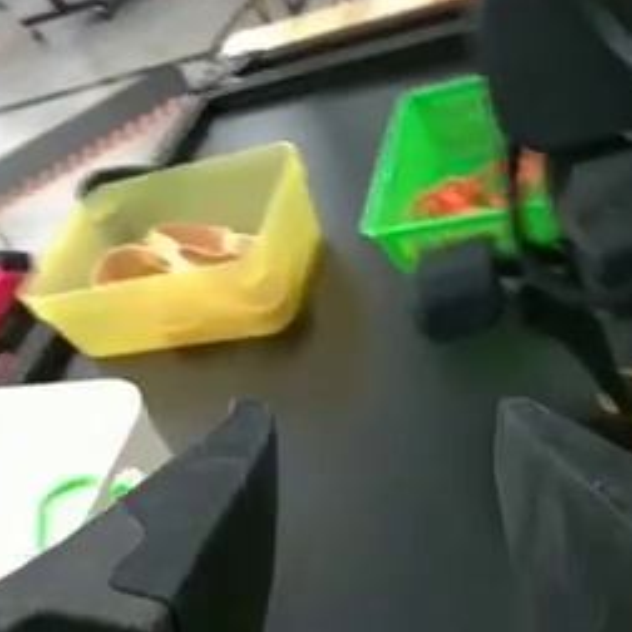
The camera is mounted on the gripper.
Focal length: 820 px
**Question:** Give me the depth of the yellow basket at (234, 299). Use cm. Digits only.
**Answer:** 50.0

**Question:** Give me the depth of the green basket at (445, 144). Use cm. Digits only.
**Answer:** 56.0

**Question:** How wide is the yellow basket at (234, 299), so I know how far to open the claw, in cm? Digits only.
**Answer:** 20.7

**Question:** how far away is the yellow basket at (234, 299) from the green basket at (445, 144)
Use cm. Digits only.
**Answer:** 18.5

